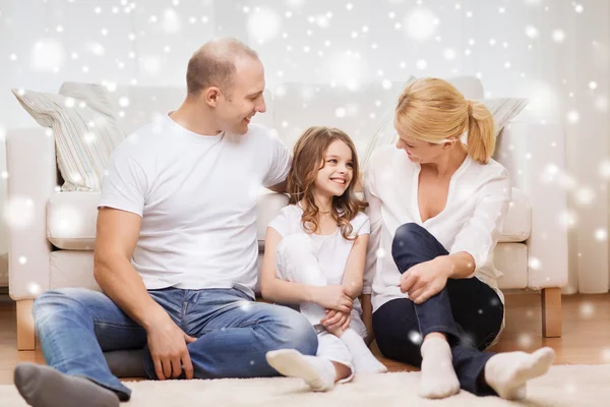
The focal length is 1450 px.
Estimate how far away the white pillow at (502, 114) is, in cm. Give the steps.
Opposite edges: (481, 102), (527, 102)
True size ≈ 14.2 cm
Size in the image = 527 − 481 = 46 px
Distance = focal length × true size / size in the image = 1450 × 14.2 / 46 = 447.6 cm
